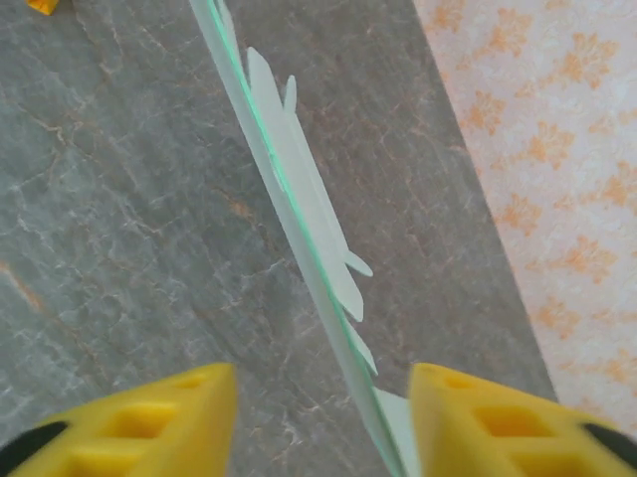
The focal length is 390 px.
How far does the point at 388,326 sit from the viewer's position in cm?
41.7

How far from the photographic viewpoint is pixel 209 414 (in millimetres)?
75

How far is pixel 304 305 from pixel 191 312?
0.343 feet

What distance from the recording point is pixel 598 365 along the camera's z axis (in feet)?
1.583

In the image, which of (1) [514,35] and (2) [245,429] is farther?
(1) [514,35]

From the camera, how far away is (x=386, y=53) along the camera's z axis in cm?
49.0

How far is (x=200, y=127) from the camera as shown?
35.3 cm

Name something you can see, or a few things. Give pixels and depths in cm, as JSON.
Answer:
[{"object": "paper box", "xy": [300, 190], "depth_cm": 39.2}]

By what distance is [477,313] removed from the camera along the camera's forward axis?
48.8 centimetres

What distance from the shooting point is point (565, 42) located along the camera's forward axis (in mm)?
415

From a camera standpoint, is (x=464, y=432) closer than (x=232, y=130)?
Yes

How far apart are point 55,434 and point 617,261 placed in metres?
0.529

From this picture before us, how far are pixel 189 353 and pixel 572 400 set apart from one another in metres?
0.511

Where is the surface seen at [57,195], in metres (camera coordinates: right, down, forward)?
(-0.199, -0.030, 0.289)

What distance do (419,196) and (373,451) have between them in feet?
0.937

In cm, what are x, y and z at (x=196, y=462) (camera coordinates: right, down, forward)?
(-2.2, 4.0, 6.8)

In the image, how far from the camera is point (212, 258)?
33.8 centimetres

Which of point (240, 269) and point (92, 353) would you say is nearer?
point (92, 353)
